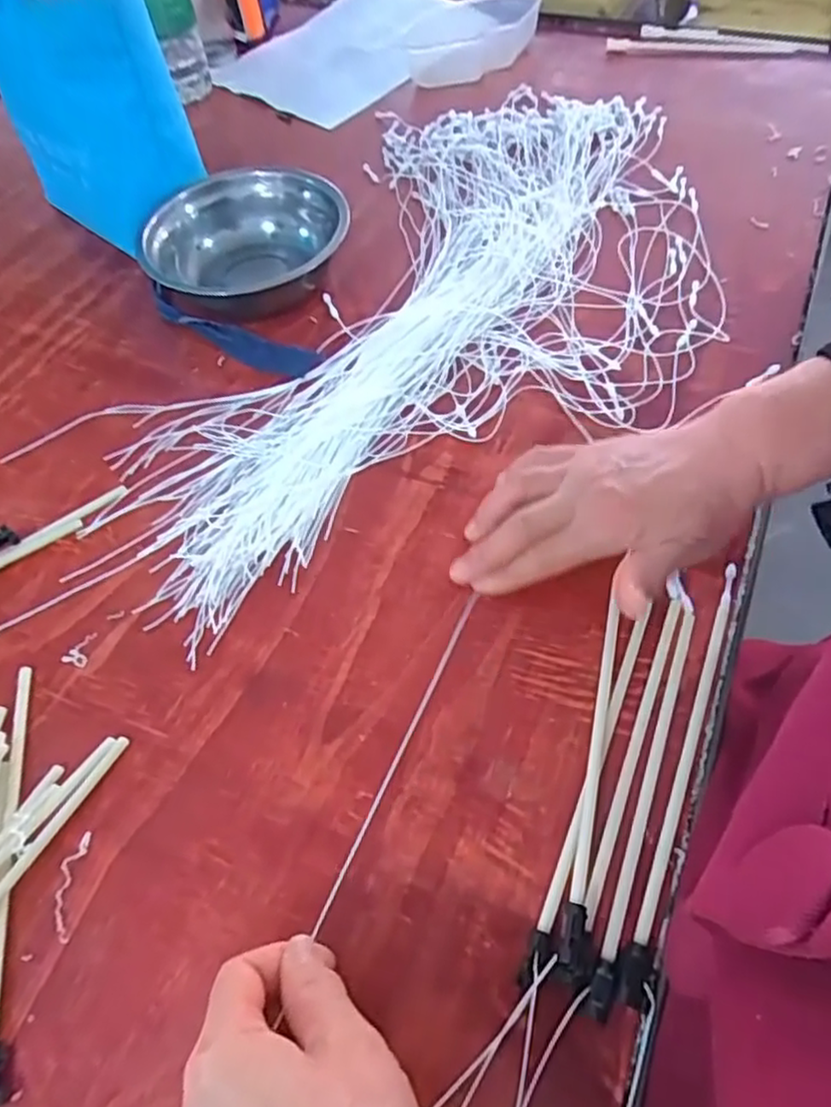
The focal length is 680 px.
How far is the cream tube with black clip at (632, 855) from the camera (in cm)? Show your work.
Endpoints: (683, 589), (601, 1020)
Actual size ≈ 21.4 cm
Size in the image = sqrt((683 - 601)^2 + (1020 - 589)^2) = 439 px
Depth = focal length * actual size / size in the image = 680 * 21.4 / 439 = 33.1 cm
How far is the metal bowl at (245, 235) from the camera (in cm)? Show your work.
Endpoints: (139, 239), (345, 239)
Actual size ≈ 17.1 cm
Size in the image = 345 - 139 = 206 px
Depth = focal length * actual size / size in the image = 680 * 17.1 / 206 = 56.4 cm
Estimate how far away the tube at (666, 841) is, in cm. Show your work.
Endpoints: (726, 571), (630, 1003)
Actual size ≈ 21.8 cm
Size in the image = sqrt((726 - 630)^2 + (1003 - 571)^2) = 443 px
Depth = focal length * actual size / size in the image = 680 * 21.8 / 443 = 33.5 cm
